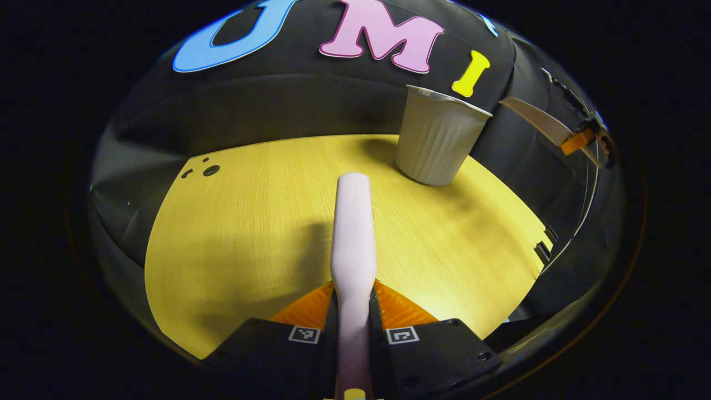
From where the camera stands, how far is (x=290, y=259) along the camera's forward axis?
18.7cm

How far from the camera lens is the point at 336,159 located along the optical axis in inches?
13.79

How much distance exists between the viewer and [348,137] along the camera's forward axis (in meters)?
0.438

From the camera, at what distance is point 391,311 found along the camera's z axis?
8.7 centimetres

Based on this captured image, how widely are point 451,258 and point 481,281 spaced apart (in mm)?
67

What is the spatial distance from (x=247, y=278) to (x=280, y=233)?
80mm

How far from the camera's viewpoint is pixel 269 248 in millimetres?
193

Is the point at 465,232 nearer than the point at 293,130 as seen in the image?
Yes

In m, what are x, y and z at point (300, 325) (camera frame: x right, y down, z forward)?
(-0.029, 0.074, 0.071)

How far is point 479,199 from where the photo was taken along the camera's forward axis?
0.314m

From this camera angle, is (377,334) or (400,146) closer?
(377,334)

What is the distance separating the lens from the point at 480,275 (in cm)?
18.8

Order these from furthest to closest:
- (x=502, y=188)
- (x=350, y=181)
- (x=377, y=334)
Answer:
(x=502, y=188) > (x=350, y=181) > (x=377, y=334)

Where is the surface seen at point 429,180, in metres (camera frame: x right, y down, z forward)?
(0.142, -0.052, 0.312)

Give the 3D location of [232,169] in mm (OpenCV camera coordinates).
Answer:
(-252, -83, 298)

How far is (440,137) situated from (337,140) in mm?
259

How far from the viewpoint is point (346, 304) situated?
0.094 m

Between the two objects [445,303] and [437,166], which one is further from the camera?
[437,166]

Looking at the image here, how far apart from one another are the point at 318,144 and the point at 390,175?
0.637 feet

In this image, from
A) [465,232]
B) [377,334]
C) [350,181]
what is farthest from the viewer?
[465,232]

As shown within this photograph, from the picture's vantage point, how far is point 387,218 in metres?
0.252

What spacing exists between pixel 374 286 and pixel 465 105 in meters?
0.278

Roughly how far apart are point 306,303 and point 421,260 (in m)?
0.160
